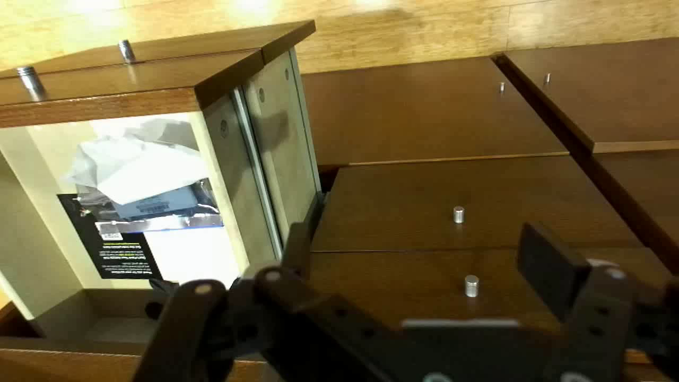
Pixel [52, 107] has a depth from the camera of 9.7 inches.
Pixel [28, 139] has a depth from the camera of 16.2 inches.
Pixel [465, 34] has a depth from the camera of 45.0 inches.
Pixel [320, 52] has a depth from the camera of 48.4 inches.
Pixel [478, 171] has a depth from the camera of 21.9 inches.
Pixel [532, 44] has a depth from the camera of 44.5 inches.
